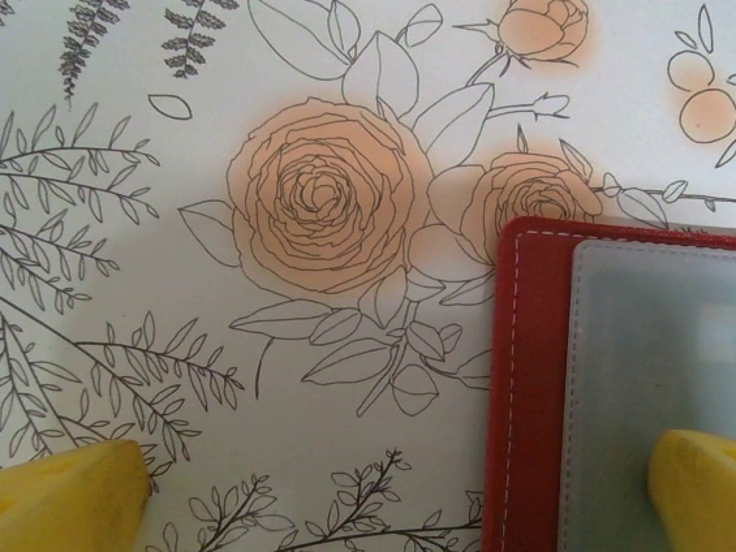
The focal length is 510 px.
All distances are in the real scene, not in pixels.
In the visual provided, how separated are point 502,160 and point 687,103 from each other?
4.1cm

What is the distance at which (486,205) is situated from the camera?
10.1cm

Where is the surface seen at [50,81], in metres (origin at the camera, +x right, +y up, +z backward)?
(-0.063, 0.039, -0.102)

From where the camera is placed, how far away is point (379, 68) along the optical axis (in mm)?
102

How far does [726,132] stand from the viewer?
0.10 metres

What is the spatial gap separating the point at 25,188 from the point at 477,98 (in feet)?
0.30

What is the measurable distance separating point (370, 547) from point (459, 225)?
0.214 feet

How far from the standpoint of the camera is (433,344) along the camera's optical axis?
100 millimetres

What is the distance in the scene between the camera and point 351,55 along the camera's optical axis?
0.10 m

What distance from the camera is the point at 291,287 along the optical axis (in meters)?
0.10

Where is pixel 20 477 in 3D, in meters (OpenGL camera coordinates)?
(-0.052, -0.030, -0.077)

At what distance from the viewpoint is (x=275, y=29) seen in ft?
0.34

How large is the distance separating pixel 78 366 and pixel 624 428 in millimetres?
105

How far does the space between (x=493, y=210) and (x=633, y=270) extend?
2.9cm

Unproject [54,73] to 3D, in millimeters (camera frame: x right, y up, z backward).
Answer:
(-62, 40, -102)

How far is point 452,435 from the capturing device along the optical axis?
0.10 meters

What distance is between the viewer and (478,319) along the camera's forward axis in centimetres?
10.0

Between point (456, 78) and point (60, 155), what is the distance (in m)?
0.08
